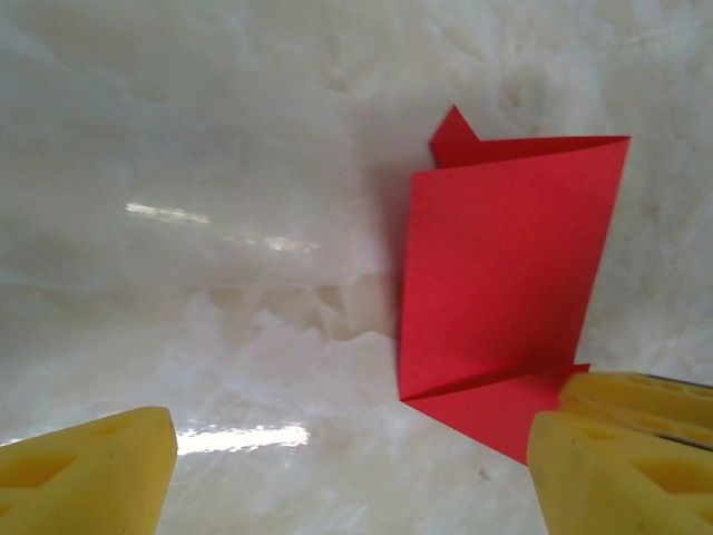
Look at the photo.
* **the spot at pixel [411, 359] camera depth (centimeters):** 17.6
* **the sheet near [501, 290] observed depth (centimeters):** 17.1
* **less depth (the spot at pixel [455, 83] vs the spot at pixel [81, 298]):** spot at pixel [81, 298]
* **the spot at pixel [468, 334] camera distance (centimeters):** 17.8
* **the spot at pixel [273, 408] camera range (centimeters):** 15.2
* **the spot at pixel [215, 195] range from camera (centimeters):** 12.7
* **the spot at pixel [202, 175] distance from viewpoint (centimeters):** 12.4
